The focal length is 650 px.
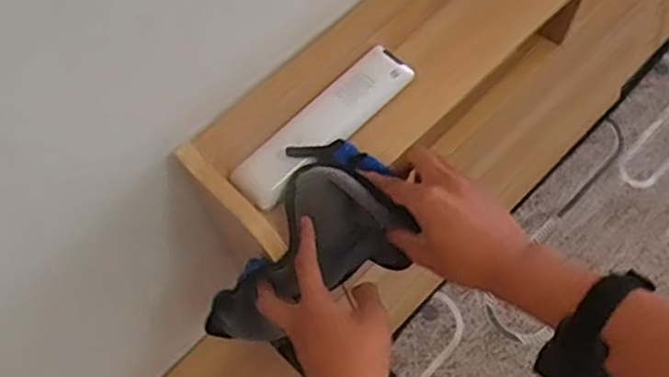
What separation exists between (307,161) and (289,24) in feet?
1.201

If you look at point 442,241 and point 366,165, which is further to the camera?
point 366,165

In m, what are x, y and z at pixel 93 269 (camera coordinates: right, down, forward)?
(-0.319, 0.108, 0.863)

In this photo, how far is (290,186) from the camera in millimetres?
556

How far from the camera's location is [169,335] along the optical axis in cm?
93.0

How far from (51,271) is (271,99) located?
43.0cm

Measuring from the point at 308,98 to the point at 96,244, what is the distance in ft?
1.411

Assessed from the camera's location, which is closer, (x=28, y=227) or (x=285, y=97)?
(x=285, y=97)

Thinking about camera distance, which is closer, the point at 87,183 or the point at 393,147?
the point at 393,147

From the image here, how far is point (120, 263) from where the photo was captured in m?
0.886

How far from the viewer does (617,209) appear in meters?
1.110

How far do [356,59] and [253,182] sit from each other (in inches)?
6.02

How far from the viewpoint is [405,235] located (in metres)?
0.534

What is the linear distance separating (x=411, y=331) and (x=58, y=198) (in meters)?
0.545

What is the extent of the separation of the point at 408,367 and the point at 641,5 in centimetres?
66.9

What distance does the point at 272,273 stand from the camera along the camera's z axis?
0.545m

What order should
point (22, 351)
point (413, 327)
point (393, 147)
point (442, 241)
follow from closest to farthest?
point (442, 241), point (393, 147), point (22, 351), point (413, 327)

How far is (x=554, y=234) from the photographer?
3.533 ft

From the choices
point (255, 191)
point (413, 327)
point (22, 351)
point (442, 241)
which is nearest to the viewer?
point (442, 241)

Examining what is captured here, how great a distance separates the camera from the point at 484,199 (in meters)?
0.513

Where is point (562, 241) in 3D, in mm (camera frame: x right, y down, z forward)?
(378, 88, 1079)

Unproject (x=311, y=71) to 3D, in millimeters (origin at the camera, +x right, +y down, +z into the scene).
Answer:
(-21, -107, 595)

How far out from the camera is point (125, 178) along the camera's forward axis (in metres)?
0.883
